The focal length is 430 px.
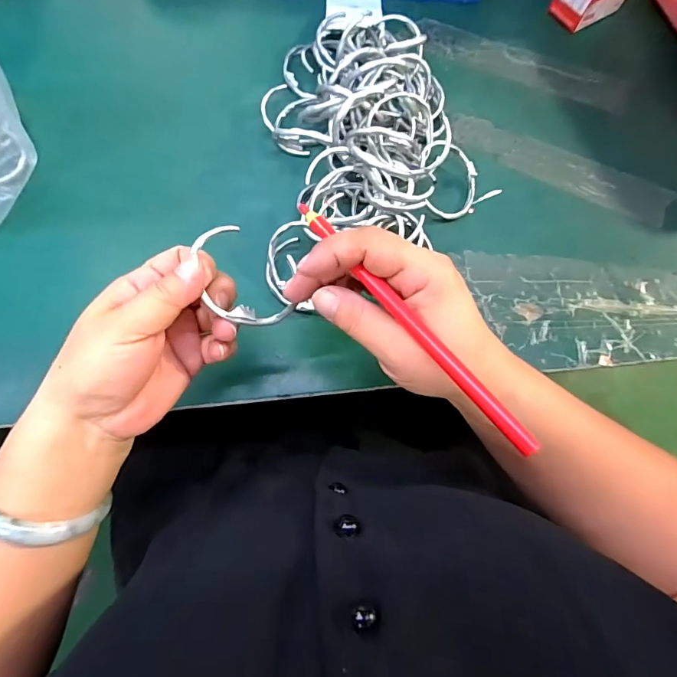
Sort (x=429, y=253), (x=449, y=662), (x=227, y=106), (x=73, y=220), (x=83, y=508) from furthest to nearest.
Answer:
(x=227, y=106), (x=73, y=220), (x=83, y=508), (x=429, y=253), (x=449, y=662)

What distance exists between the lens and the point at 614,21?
42.0 centimetres

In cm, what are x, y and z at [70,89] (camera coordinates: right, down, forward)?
(-25.9, -24.1, 38.0)

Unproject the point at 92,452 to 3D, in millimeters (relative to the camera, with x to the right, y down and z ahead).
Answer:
(-129, 57, 227)

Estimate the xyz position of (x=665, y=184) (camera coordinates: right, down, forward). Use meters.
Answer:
(0.294, -0.142, 0.380)

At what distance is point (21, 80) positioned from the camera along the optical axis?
1.223 ft

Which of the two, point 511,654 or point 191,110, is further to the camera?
point 191,110

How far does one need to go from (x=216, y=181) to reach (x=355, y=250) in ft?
0.725

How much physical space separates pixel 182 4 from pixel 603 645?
59.0 cm

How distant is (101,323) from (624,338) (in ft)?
1.210

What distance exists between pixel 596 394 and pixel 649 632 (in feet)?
3.756

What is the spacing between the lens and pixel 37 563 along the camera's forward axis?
0.763 ft

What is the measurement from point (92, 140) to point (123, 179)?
0.173 feet

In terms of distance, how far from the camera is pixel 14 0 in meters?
0.396

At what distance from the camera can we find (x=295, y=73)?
1.253 feet

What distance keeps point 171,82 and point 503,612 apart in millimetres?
476

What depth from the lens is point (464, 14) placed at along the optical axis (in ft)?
1.365

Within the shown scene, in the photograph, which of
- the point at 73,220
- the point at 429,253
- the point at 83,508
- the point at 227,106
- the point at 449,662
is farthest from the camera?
the point at 227,106

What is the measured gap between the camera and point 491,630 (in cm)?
17.0

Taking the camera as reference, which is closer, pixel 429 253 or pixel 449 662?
pixel 449 662

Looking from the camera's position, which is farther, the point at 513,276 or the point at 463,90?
the point at 463,90

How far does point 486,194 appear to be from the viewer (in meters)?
0.367

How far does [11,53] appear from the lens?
0.382 metres
